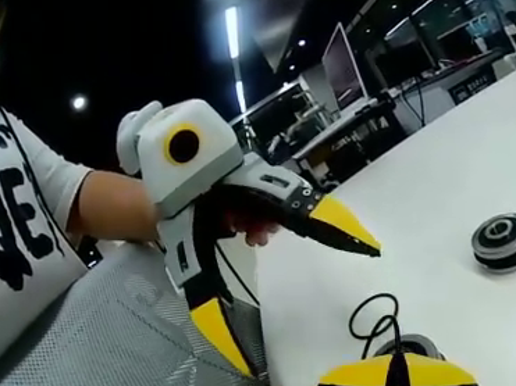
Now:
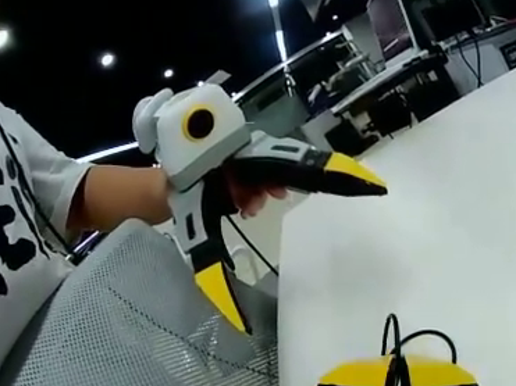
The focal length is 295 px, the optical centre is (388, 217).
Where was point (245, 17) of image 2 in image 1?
[210, 64]
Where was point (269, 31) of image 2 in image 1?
[229, 81]
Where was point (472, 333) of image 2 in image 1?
[409, 287]
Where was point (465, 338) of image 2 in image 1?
[404, 291]
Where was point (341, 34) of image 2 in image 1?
[298, 84]
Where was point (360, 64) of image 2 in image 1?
[317, 114]
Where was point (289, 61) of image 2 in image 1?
[249, 113]
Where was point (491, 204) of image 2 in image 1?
[423, 210]
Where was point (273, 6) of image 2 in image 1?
[233, 57]
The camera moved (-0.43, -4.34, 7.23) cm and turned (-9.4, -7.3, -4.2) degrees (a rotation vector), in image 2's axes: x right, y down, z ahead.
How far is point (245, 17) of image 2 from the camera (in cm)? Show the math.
Match in image 1: (210, 64)
Lens distortion: too large to triangulate
Depth by eye ≈ 282.9 cm
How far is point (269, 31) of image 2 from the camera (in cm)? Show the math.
Match in image 1: (229, 81)
Lens distortion: too large to triangulate
Depth by eye ≈ 348.9 cm
